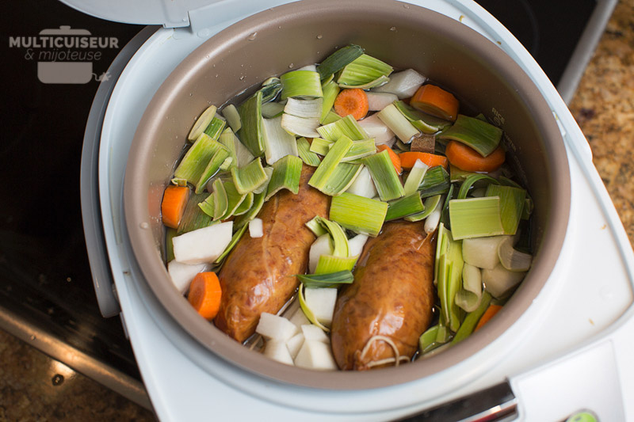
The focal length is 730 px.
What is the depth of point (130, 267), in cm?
36.0
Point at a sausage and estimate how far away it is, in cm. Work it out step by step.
Pixel: (269, 260)
Edge pixels: (227, 332), (312, 168)
Size in pixels = sqrt((312 - 227)**2 + (332 - 168)**2) = 185 px
Actual size ~ 10.0 cm
Depth = focal length * actual size / size in pixels = 730 * 10.0 / 185 = 39.5 cm
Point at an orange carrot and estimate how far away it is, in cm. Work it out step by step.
Pixel: (473, 157)
Edge pixels: (444, 152), (503, 162)
Size in pixels = sqrt((503 - 444)**2 + (162 - 152)**2) = 60 px
Actual size ~ 3.4 cm
Depth = focal length * actual size / size in pixels = 730 * 3.4 / 60 = 41.4 cm
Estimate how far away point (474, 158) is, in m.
0.42
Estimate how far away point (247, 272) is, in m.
0.39
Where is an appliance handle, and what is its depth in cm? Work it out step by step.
Pixel: (93, 180)
Edge pixels: (103, 316), (143, 28)
Size in pixels = sqrt((143 - 103)**2 + (316 - 28)**2) = 291 px
Actual size ~ 15.4 cm
Depth = focal length * actual size / size in pixels = 730 * 15.4 / 291 = 38.6 cm
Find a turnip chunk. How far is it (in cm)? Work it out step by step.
Pixel: (202, 244)
Edge pixels: (173, 255), (231, 232)
Size in pixels = sqrt((231 - 173)**2 + (255 - 232)**2) = 62 px
Actual size ~ 3.4 cm
Depth = focal length * actual size / size in pixels = 730 * 3.4 / 62 = 40.0 cm
